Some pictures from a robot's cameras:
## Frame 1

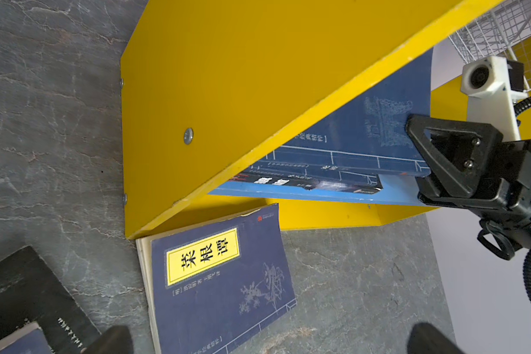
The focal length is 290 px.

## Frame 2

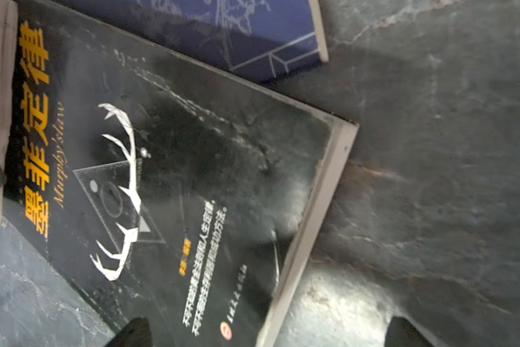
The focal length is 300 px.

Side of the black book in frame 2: left.
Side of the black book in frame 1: left.
